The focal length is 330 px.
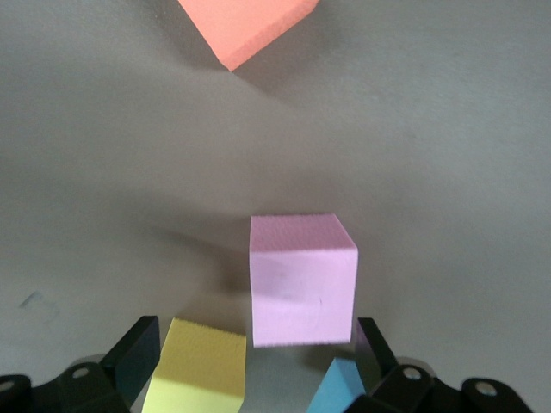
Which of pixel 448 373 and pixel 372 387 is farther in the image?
pixel 448 373

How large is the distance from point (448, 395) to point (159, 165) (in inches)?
7.68

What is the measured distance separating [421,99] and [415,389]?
0.179 m

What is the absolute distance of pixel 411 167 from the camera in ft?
0.753

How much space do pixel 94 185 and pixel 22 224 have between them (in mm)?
59

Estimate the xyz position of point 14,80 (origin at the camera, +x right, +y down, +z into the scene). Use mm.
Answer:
(-156, -77, 196)

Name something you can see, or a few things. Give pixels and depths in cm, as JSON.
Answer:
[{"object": "pink block", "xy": [302, 280], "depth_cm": 18.6}, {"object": "held blue block", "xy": [336, 392], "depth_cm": 25.8}, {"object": "yellow block", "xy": [198, 371], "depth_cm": 22.5}]

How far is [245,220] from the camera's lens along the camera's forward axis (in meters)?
0.235

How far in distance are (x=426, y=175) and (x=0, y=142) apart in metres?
0.279

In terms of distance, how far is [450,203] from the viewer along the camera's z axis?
0.240 metres

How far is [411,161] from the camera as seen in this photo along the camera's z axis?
0.228m

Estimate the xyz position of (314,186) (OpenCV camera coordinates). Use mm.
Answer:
(25, -16, 230)

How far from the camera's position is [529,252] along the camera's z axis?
0.258 meters

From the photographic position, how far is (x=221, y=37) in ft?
0.464

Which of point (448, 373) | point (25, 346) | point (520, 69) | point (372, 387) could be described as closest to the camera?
point (372, 387)

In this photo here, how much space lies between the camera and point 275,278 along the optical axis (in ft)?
0.606

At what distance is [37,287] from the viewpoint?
24.2cm

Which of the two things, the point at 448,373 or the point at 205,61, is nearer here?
the point at 205,61
